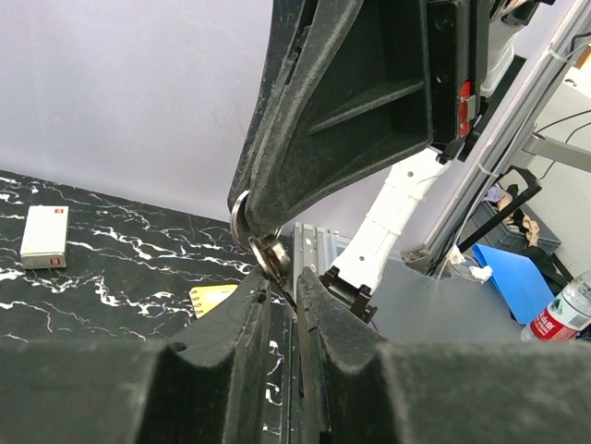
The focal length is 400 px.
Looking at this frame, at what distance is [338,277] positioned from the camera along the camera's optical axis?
1.710ft

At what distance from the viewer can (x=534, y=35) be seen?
627mm

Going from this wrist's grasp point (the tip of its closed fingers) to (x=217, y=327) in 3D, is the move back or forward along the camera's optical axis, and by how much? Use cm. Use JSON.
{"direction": "back", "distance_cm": 6.3}

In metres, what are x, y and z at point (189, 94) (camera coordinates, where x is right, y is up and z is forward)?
(-0.178, 0.214, 0.671)

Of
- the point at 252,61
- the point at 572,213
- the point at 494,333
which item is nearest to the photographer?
the point at 252,61

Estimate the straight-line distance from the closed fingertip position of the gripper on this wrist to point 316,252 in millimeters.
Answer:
648

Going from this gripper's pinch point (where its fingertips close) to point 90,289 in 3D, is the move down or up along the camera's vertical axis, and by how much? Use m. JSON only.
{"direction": "down", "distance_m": 0.079}

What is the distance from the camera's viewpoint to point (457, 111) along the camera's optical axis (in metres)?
0.15

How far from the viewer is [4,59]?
64.3 centimetres

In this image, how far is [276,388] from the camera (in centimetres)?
53.6

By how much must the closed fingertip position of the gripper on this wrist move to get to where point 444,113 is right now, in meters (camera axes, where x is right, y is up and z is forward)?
(0.061, 0.060, 0.001)

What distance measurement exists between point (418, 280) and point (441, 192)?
7.23 inches

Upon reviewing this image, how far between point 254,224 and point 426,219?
76.4 cm

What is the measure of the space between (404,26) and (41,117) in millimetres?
756

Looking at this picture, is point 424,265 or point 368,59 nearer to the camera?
point 368,59

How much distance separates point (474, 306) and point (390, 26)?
78.1 cm

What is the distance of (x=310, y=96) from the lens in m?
0.12

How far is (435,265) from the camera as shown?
85.2 centimetres

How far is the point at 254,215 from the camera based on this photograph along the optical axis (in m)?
0.12

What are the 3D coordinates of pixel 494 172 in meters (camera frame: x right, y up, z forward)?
(0.362, 0.090, 0.728)

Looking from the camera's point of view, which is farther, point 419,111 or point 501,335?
point 501,335

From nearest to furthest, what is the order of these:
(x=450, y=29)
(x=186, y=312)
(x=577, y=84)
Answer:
(x=450, y=29)
(x=186, y=312)
(x=577, y=84)

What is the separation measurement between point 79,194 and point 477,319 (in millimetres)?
795

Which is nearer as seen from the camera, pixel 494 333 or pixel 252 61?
pixel 252 61

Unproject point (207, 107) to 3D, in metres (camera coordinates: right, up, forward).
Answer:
(-0.152, 0.196, 0.686)

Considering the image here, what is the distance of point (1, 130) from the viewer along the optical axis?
716mm

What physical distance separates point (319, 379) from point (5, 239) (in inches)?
27.68
